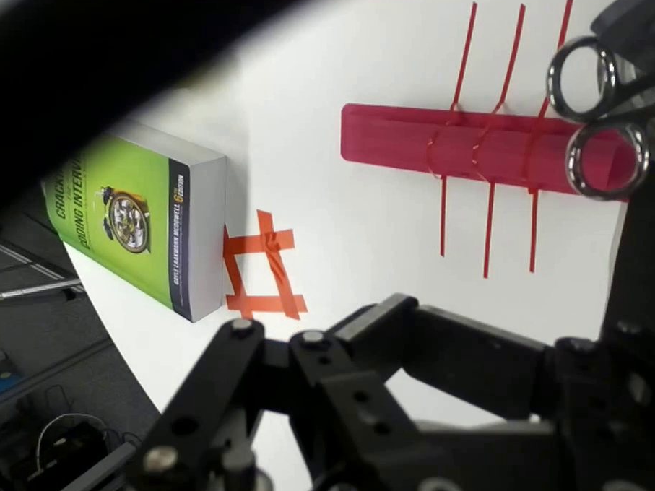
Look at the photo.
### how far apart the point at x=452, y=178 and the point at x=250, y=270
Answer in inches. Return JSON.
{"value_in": 9.2}

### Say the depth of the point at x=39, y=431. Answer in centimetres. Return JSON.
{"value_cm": 309.3}

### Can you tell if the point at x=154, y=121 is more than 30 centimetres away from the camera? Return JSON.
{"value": true}

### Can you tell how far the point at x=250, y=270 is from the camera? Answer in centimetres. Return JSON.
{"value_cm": 50.1}

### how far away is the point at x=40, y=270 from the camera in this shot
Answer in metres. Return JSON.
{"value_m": 2.363}

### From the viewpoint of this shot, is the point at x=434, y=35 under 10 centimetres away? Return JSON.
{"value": false}

